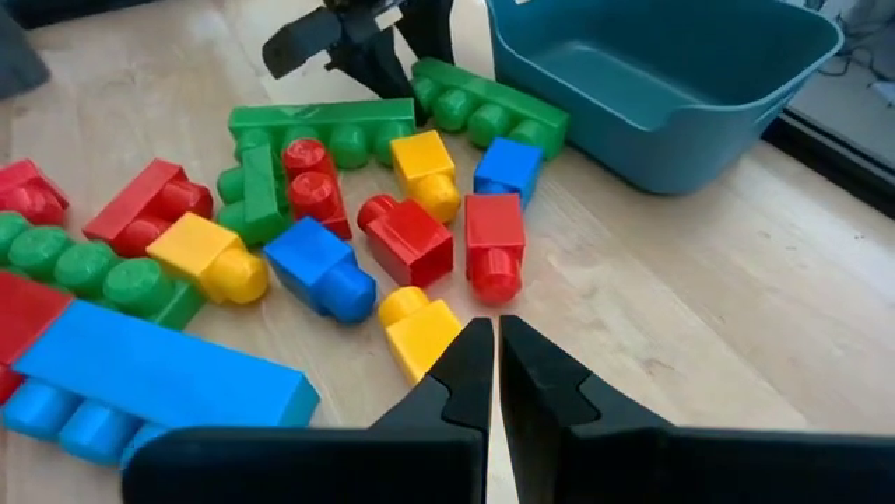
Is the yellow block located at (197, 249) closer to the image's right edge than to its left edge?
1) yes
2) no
2
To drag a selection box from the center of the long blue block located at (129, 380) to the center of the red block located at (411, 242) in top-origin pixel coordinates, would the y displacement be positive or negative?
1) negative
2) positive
1
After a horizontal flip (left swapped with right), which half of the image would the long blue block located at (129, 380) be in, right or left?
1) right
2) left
1
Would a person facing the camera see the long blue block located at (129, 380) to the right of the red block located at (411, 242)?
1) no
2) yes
2
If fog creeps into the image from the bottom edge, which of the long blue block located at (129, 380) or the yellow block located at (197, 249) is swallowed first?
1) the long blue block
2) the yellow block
1
